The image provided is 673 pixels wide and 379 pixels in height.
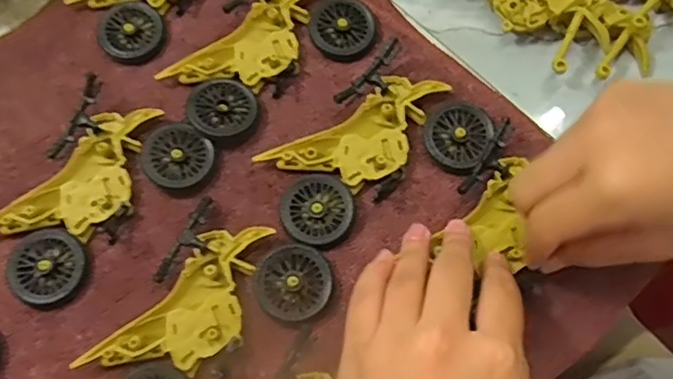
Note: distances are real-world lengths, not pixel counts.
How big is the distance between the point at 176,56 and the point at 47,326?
0.524 ft

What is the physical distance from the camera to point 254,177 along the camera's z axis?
12.99 inches

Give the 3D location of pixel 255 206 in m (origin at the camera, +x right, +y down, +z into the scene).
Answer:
(-0.042, 0.009, 0.323)

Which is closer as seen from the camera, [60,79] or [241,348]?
[241,348]

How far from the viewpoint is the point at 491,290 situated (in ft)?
0.852

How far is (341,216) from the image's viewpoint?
312mm

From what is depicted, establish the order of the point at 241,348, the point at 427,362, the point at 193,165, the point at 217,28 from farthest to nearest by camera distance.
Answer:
the point at 217,28
the point at 193,165
the point at 241,348
the point at 427,362

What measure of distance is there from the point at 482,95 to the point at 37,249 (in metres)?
0.244

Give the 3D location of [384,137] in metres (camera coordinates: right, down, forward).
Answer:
(0.025, -0.027, 0.329)

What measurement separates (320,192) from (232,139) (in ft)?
0.188

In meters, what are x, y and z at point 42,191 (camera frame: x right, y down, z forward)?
(-0.150, 0.001, 0.321)

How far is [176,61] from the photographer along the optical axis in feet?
1.170

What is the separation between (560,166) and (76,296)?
0.231 metres

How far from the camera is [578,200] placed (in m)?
0.241

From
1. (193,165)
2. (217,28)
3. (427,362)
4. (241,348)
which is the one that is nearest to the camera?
(427,362)

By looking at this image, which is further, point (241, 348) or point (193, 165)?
point (193, 165)

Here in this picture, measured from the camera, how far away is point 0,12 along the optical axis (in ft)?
1.252

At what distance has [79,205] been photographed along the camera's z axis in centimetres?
31.8

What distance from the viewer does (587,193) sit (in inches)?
9.38

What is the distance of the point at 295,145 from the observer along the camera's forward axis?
0.325 meters

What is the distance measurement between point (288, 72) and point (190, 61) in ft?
0.180

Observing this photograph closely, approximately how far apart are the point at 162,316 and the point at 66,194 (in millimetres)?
83

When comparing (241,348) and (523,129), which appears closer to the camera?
(241,348)
